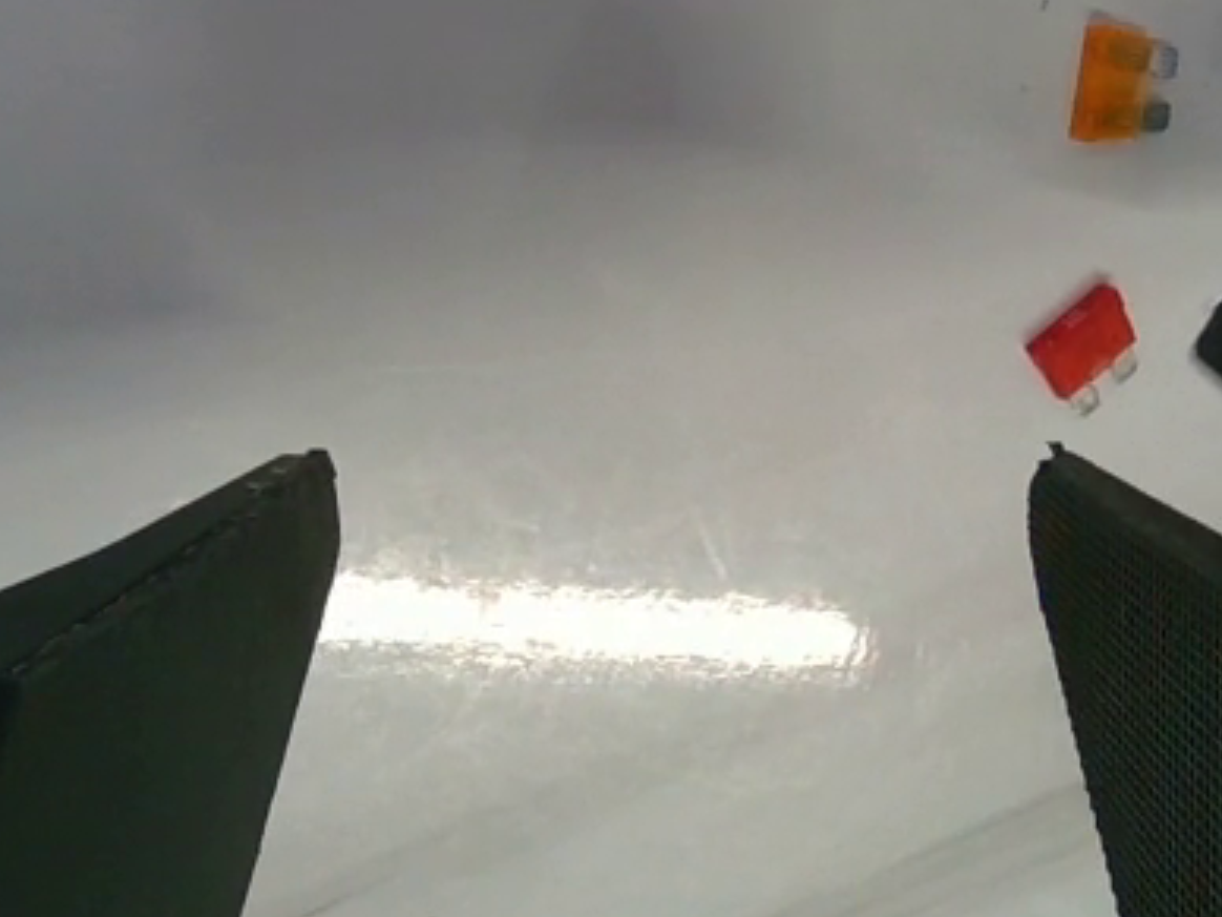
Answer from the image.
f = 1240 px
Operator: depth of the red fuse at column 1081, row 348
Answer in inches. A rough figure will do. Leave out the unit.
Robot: 9
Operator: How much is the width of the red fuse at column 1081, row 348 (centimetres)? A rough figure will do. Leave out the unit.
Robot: 2
